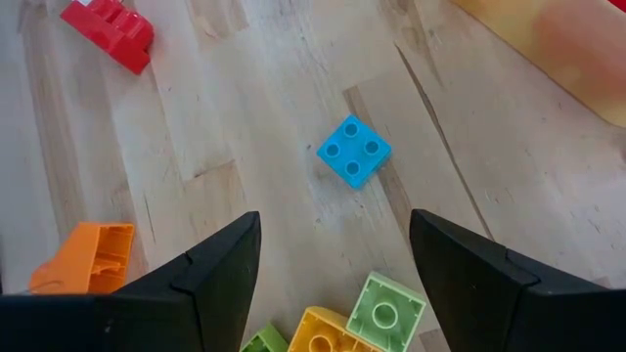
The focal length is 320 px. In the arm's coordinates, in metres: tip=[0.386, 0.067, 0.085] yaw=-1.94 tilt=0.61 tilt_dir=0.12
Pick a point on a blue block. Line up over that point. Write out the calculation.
Blue block: pixel (354, 150)
Spot straight below the gripper: (375, 228)
Gap right in the picture ≈ -0.009 m
Gap up in the picture ≈ 0.045 m
Picture right, in the arm's axes = (cos(yaw), sin(yaw)) = (cos(-1.94), sin(-1.94)) = (-0.361, -0.933)
Picture up, in the arm's axes = (-sin(yaw), cos(yaw)) = (0.933, -0.361)
Move = gap right × picture right + gap up × picture up = -0.009 × (-0.361, -0.933) + 0.045 × (0.933, -0.361) = (0.045, -0.008) m
Target = tip + move = (0.386, 0.067) + (0.045, -0.008) = (0.431, 0.059) m
Length of the move = √(0.045² + (-0.008)²) = 0.046 m
Lined up to begin with (within 0.02 m)? 0.046 ≥ 0.02, so no
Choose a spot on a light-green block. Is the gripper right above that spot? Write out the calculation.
Light-green block: pixel (386, 312)
Spot straight below the gripper: (375, 228)
Gap right in the picture ≈ 0.006 m
Gap up in the picture ≈ -0.044 m
Picture right, in the arm's axes = (cos(yaw), sin(yaw)) = (cos(-1.94), sin(-1.94)) = (-0.361, -0.933)
Picture up, in the arm's axes = (-sin(yaw), cos(yaw)) = (0.933, -0.361)
Move = gap right × picture right + gap up × picture up = 0.006 × (-0.361, -0.933) + (-0.044) × (0.933, -0.361) = (-0.043, 0.010) m
Target = tip + move = (0.386, 0.067) + (-0.043, 0.010) = (0.343, 0.077) m
Length of the move = √((-0.043)² + 0.010²) = 0.044 m
Lined up (within 0.02 m)? 0.044 ≥ 0.02, so no
